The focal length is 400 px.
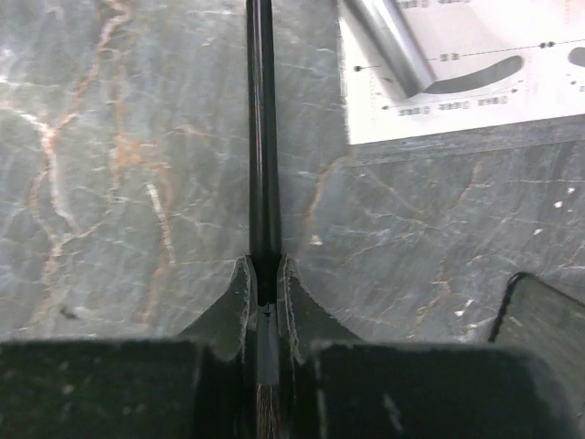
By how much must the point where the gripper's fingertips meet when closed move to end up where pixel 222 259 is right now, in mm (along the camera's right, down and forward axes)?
(-18, -2, 4)

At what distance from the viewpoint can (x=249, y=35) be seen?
0.436 ft

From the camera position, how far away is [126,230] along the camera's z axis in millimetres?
144

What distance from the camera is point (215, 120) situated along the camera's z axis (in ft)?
0.46

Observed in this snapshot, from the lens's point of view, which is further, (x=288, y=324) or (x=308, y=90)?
(x=308, y=90)

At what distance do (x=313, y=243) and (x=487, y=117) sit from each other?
0.269 feet

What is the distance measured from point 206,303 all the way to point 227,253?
23 millimetres

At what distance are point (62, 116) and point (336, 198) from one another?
10.2 cm

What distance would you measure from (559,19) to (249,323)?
0.508 ft

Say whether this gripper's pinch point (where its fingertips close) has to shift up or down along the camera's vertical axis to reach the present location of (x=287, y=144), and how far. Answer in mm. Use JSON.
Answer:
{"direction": "up", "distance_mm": 45}

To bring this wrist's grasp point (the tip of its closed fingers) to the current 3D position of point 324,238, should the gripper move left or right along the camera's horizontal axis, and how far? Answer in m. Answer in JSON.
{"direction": "right", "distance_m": 0.022}

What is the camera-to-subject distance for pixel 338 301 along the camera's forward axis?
0.17 meters

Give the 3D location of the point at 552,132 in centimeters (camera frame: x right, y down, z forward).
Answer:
(10.2, -3.4, 16.0)

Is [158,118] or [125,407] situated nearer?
[125,407]

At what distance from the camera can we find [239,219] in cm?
15.0

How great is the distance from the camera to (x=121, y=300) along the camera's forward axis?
5.95 inches

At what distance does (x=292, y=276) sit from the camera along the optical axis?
0.394 feet

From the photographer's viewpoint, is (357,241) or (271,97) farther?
(357,241)

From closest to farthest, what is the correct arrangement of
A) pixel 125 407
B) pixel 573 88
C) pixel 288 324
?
pixel 125 407, pixel 288 324, pixel 573 88

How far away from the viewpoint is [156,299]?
0.503 feet

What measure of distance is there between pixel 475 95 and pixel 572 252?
3.36 inches

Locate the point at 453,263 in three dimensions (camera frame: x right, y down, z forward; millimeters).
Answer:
(68, 19, 169)

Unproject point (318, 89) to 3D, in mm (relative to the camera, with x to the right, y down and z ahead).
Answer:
(9, -46, 142)

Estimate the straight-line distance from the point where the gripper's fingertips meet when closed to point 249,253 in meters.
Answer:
0.009

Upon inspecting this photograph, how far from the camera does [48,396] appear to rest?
30mm

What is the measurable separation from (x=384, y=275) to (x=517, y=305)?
5.8 cm

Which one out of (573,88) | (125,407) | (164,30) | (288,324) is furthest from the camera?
(573,88)
